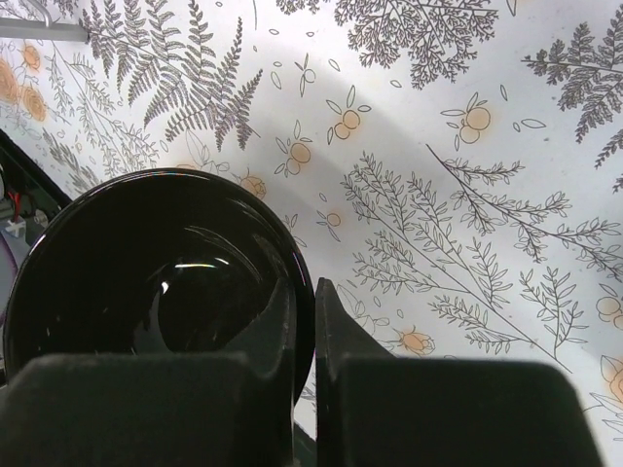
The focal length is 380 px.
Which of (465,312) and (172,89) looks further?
(172,89)

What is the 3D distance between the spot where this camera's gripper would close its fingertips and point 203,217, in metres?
0.06

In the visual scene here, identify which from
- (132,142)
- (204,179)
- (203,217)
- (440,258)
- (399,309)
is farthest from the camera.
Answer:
(132,142)

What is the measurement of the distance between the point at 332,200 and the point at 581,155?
0.12 m

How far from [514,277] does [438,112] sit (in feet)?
0.29

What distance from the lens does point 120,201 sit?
156 millimetres

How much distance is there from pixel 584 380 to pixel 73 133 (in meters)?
0.39

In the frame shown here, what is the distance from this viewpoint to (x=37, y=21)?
9.13 inches

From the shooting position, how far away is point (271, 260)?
0.535 feet

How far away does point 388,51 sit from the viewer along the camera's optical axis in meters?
0.17

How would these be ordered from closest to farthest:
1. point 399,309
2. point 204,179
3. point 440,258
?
point 204,179
point 440,258
point 399,309

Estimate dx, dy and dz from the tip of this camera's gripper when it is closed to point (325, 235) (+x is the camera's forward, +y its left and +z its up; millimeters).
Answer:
(83, -10, 20)

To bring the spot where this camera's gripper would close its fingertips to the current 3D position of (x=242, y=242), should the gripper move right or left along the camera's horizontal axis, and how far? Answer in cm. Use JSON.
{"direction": "left", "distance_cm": 2.9}

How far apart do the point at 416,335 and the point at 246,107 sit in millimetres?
168

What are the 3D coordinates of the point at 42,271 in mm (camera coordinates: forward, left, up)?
(150, 107, -14)

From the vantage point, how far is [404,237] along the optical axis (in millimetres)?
208

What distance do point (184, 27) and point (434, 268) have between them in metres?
0.20

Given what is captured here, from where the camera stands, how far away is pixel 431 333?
0.736 feet

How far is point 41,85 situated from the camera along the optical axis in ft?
1.00

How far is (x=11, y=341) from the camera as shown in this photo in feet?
0.47

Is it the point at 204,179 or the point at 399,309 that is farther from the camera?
the point at 399,309

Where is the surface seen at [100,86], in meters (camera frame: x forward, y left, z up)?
(0.273, 0.152, 0.109)

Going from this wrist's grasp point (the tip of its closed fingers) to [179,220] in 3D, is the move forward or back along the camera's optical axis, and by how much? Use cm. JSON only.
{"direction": "forward", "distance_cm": 2.2}

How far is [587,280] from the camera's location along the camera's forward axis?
0.17 metres

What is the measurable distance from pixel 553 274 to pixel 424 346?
84 millimetres

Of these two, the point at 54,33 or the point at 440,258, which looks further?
the point at 54,33

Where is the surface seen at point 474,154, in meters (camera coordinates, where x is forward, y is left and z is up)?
(0.175, -0.075, 0.038)
